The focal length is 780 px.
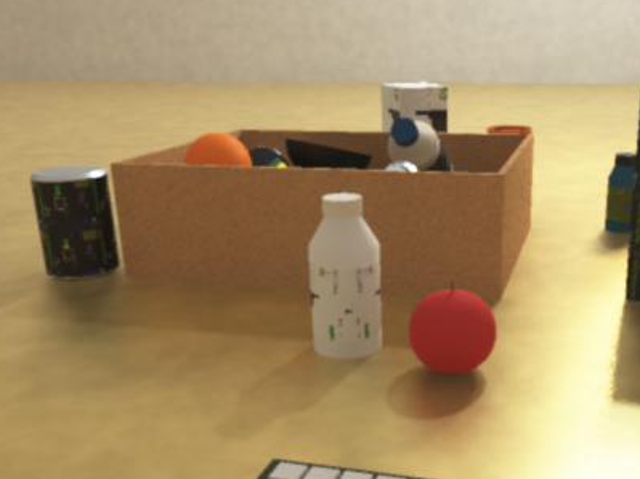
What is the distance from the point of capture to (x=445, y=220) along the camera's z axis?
0.729 m

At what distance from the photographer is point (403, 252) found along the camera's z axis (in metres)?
0.751

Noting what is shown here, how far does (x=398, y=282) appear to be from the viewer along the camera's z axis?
2.495 ft

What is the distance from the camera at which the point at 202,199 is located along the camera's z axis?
2.660 feet

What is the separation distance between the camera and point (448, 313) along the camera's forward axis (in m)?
0.549
